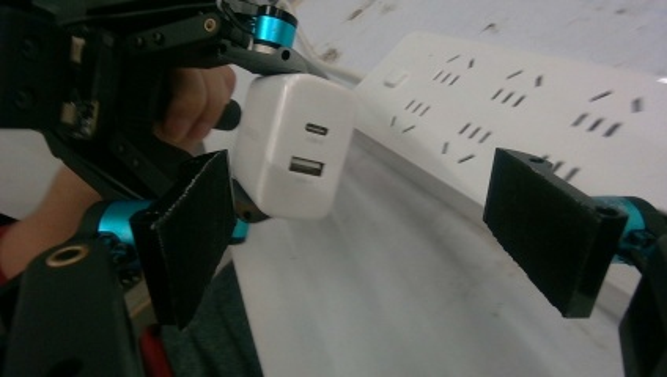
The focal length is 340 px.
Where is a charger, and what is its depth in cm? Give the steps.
Position in the image: (298, 118)
Endpoints: (272, 216), (309, 76)
Span in the image = √((309 − 272)² + (216 − 76)²) = 145 px
Actual span ≈ 5.0 cm
Depth = focal length × actual span ÷ span in the image = 340 × 5.0 ÷ 145 = 11.7 cm
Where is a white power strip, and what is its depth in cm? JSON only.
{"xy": [461, 98], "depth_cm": 18.9}
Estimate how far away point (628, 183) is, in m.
0.125
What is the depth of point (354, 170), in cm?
24.4
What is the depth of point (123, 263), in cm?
7.6
